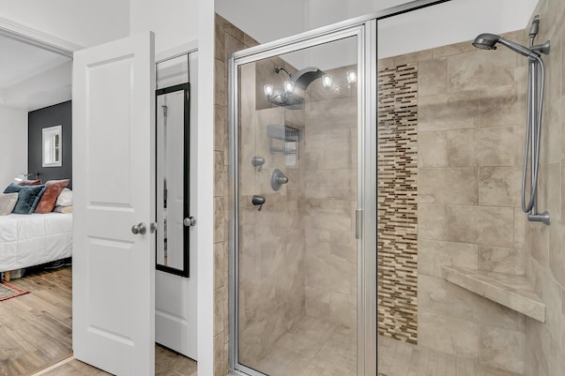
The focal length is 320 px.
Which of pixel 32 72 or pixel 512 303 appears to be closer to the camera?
pixel 512 303

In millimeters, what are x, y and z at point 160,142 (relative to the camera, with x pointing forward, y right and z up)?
(2131, -821, 308)

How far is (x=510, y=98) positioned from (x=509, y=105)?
4 cm

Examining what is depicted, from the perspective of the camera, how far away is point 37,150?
19.5 feet

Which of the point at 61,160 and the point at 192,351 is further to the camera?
the point at 61,160

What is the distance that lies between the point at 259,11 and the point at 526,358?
2.54 metres

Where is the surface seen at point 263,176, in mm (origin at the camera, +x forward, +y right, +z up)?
(1749, -106, 62)

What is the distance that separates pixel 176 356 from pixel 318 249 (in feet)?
3.97

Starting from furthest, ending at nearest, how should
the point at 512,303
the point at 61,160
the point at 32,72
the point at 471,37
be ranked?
the point at 61,160, the point at 32,72, the point at 471,37, the point at 512,303

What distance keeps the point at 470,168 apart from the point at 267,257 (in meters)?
1.32

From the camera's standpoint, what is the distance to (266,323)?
1.78 metres

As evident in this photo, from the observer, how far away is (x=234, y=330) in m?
1.79

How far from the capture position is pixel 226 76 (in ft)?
5.77

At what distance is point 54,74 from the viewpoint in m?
4.46

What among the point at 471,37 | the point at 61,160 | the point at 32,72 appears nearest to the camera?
the point at 471,37

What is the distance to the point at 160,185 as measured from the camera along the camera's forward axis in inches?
83.3

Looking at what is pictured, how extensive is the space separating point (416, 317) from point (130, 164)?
1.98 metres

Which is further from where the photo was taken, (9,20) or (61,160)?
(61,160)

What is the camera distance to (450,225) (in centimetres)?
201

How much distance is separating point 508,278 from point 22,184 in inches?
250

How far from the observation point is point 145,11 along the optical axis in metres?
2.27

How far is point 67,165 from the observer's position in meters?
5.34

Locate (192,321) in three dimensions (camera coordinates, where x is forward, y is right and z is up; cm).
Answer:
(202, -57, -84)
